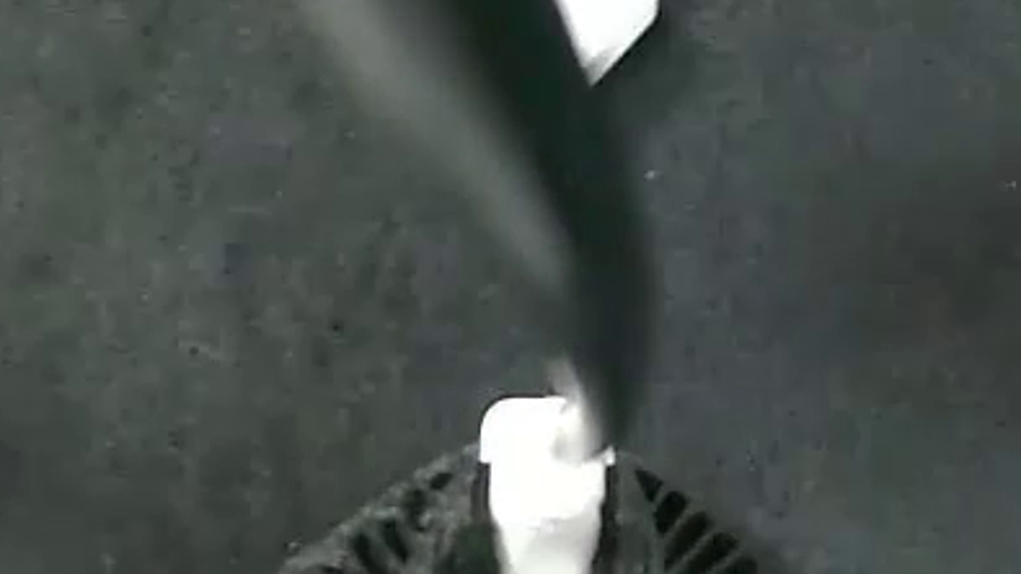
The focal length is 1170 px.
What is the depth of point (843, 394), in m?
0.210
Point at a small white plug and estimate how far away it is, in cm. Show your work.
Position in the image: (549, 520)
Edges: (489, 511), (600, 511)
Size in pixels = 600 − 489 = 111 px
Actual size ≈ 1.2 cm
Distance = focal length × actual size ÷ size in pixels = 1170 × 1.2 ÷ 111 = 12.6 cm
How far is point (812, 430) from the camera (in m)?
0.211
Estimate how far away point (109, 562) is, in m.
0.217
